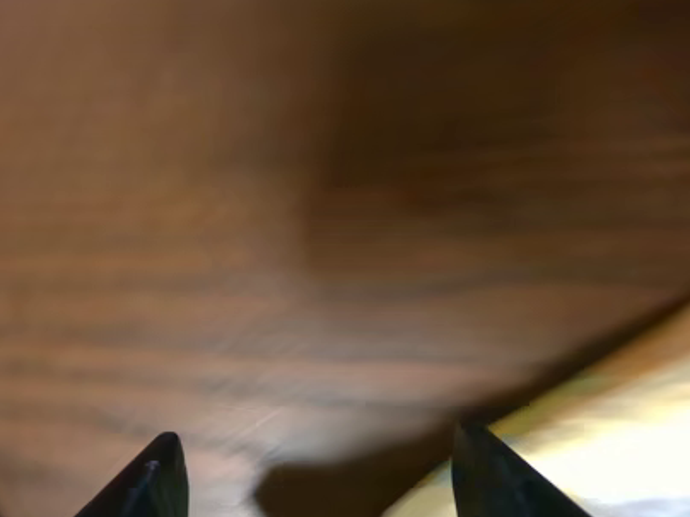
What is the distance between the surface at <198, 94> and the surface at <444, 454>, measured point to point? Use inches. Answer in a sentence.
distance from the surface at <198, 94> to the surface at <444, 454> is roughly 4.8 in
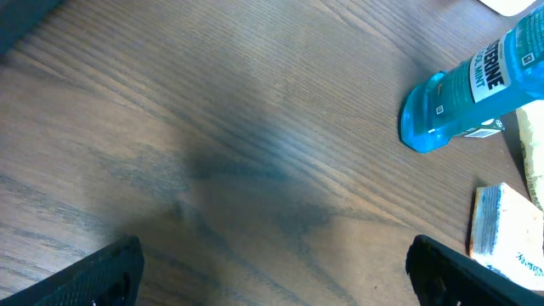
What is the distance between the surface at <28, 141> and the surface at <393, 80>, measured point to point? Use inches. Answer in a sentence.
distance from the surface at <28, 141> to the surface at <393, 80> is roughly 11.5 in
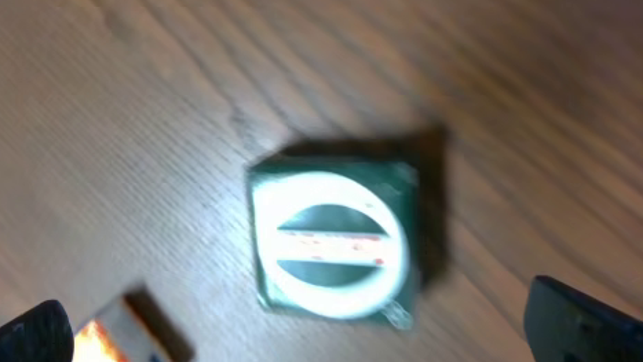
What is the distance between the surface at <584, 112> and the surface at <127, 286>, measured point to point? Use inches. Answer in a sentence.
distance from the surface at <584, 112> to the surface at <127, 286> is roughly 9.0 in
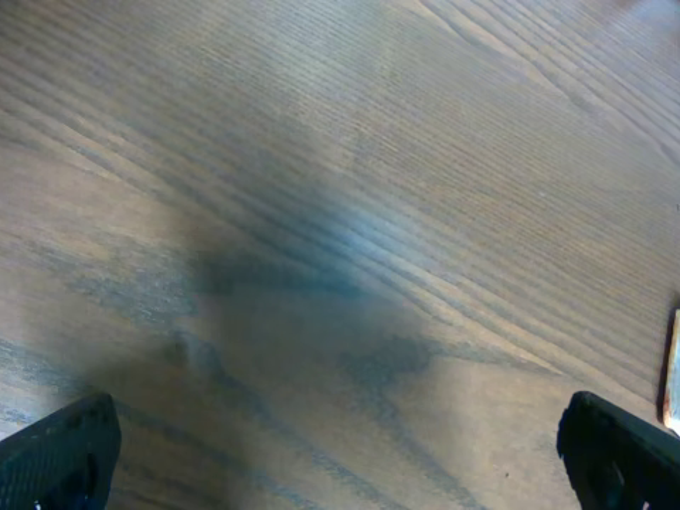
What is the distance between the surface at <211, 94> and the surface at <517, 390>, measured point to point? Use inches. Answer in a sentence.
distance from the surface at <211, 94> to the surface at <517, 390> is roughly 7.6 in
